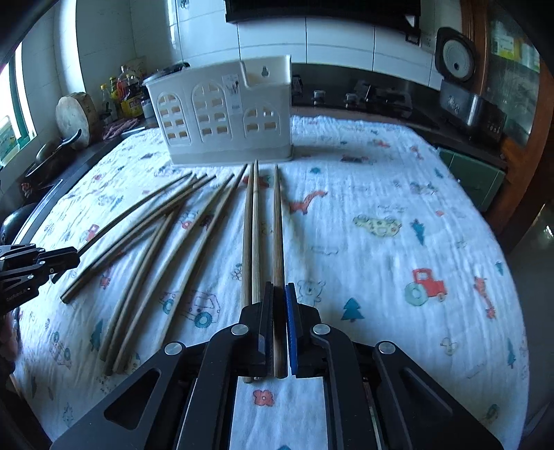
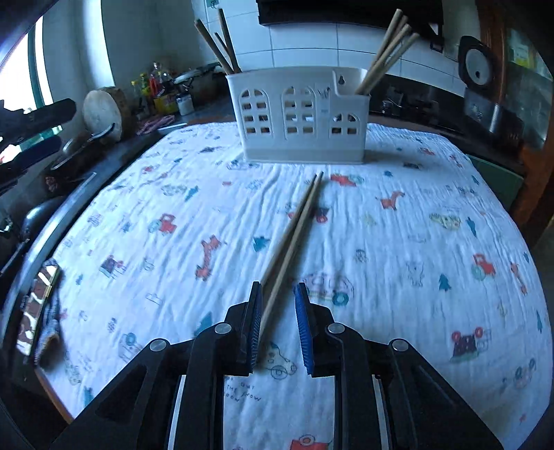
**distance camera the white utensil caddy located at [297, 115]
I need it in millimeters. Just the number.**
254

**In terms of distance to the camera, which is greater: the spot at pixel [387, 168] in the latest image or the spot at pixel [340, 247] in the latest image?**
spot at pixel [387, 168] in the latest image

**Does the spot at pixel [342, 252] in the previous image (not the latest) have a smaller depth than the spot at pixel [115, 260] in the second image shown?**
yes

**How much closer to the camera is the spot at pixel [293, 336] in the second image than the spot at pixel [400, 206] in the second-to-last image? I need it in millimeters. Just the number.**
67

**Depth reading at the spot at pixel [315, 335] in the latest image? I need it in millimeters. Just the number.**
75

